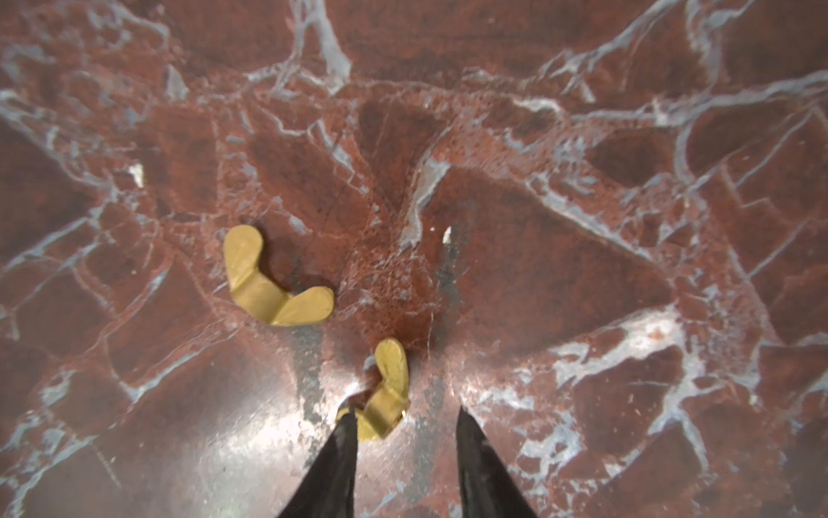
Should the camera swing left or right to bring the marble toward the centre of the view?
right
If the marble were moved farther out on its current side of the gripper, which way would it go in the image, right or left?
right
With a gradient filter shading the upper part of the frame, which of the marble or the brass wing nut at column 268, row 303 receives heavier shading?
the marble
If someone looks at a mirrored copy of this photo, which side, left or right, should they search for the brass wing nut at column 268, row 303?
right
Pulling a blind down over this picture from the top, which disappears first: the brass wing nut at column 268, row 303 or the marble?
the marble
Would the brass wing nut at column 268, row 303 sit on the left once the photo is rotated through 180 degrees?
no
